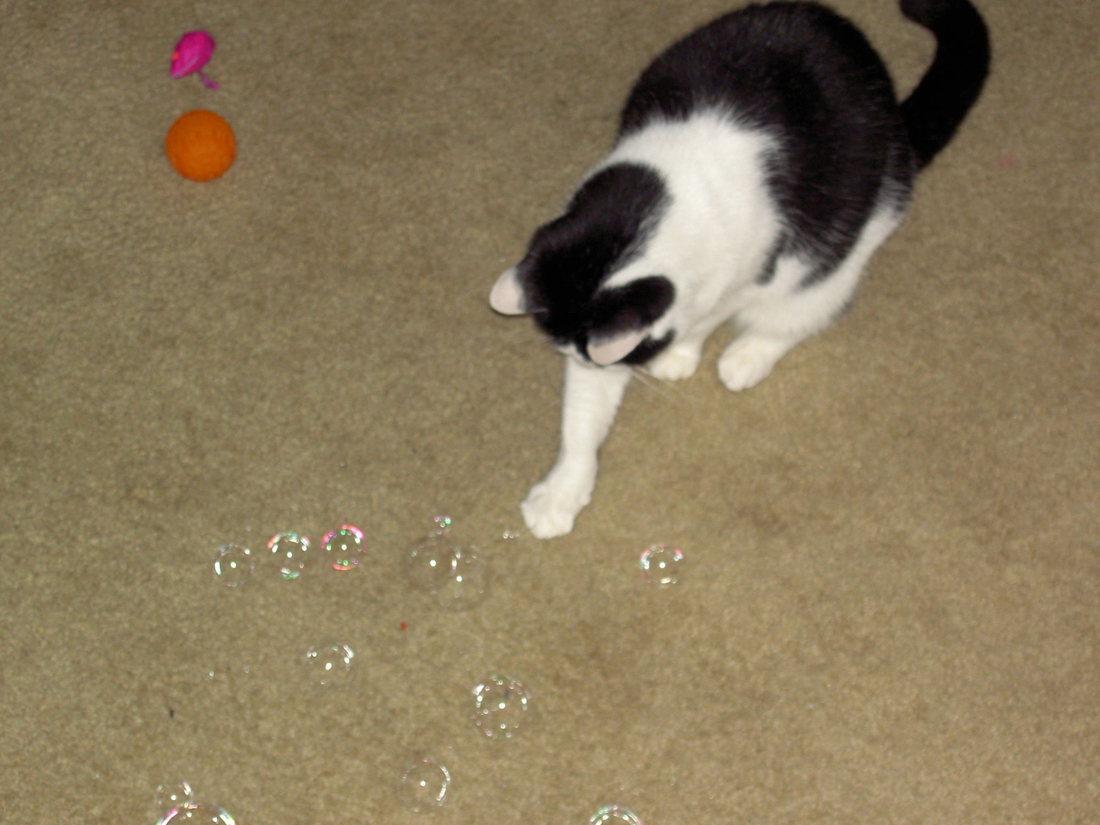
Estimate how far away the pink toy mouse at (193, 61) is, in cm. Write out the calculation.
Opposite edges: (206, 32), (206, 87)
Actual span ≈ 3.7 cm
Span in the image = 87 − 32 = 55 px
Focal length ≈ 2450 px
Depth = focal length × actual span ÷ span in the image = 2450 × 3.7 ÷ 55 = 164.8 cm
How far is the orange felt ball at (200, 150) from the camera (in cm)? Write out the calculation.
Opposite edges: (200, 109), (200, 181)
Actual span ≈ 4.7 cm
Span in the image = 181 − 109 = 72 px
Depth = focal length × actual span ÷ span in the image = 2450 × 4.7 ÷ 72 = 159.9 cm
